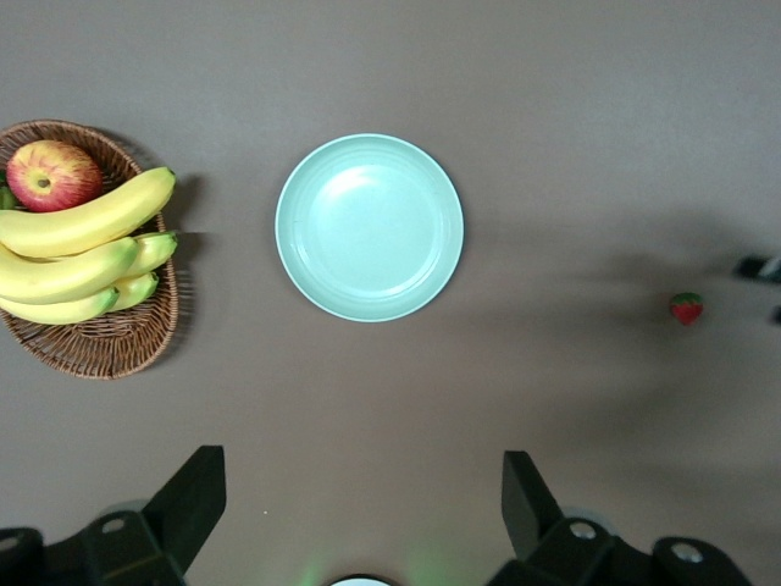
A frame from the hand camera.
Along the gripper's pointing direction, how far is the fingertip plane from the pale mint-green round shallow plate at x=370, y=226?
0.367 m.
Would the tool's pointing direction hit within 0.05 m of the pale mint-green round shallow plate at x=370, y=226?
No.
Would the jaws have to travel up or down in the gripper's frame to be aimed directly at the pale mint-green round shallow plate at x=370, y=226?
Up.
